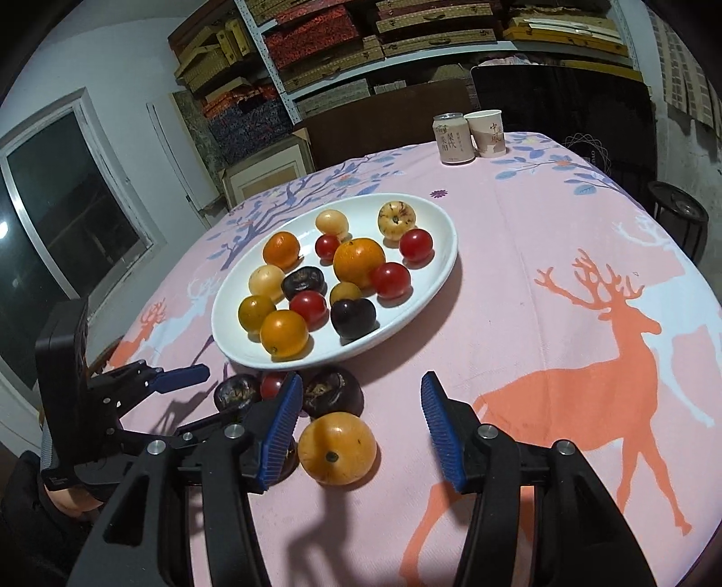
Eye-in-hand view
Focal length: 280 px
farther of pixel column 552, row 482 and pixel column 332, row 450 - pixel column 332, row 450
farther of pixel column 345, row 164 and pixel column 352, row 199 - pixel column 345, row 164
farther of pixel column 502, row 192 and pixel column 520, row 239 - pixel column 502, row 192
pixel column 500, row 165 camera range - 15 in
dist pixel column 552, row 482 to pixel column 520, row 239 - 9 in
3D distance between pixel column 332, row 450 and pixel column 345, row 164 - 26 in
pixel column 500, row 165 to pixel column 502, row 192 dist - 4 in
